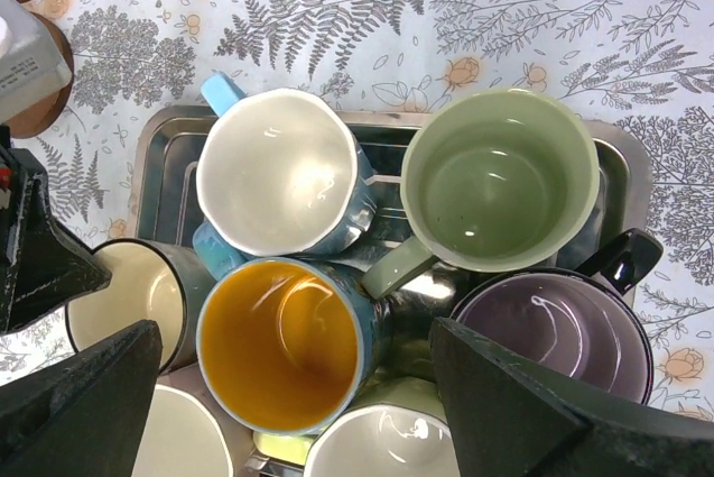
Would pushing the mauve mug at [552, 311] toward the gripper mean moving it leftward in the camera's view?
Yes.
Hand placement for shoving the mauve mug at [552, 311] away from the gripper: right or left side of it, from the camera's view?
Left.
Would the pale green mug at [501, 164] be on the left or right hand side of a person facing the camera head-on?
Left.
